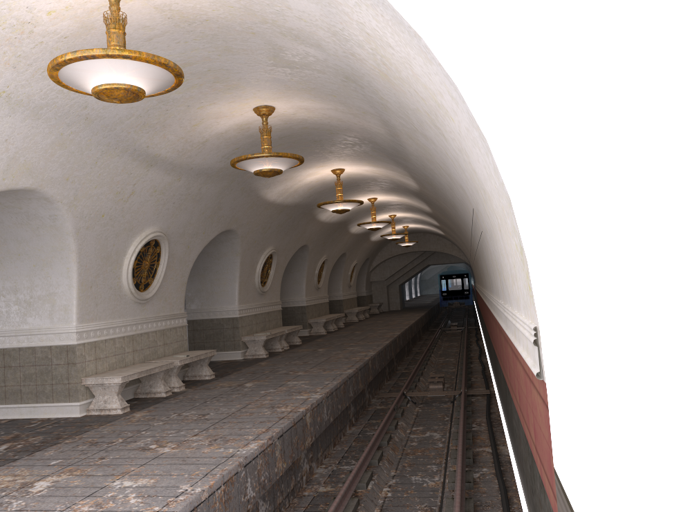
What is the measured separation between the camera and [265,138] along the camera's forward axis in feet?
27.2

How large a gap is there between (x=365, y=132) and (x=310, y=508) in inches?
205

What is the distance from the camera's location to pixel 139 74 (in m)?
4.58

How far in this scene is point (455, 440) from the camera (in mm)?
9341

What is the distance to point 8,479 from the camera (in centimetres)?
543

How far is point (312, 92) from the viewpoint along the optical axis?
7507mm

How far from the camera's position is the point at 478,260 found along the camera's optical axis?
13.3m

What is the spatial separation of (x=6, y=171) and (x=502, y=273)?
5.16m

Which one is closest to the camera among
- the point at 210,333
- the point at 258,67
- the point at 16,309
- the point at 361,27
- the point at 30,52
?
the point at 361,27

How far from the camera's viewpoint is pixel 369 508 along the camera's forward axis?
7132 millimetres

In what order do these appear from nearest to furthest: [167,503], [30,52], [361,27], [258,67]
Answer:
[361,27] → [167,503] → [30,52] → [258,67]

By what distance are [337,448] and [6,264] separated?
18.1 ft

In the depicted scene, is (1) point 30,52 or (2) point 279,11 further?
(1) point 30,52

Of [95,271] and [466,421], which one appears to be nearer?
[95,271]

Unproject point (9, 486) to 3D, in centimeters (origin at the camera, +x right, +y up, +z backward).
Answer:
(-282, -196, -520)

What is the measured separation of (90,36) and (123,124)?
73.9 inches

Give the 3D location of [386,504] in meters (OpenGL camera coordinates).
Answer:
(0.54, -2.98, -7.39)

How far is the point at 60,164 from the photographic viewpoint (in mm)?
7070

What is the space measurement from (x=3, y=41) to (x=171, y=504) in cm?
401

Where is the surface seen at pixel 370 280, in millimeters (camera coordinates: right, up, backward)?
(1593, -1311, -33248)

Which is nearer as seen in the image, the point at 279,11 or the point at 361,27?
the point at 361,27

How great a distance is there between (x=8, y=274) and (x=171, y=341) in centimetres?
321

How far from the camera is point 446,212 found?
47.0 feet
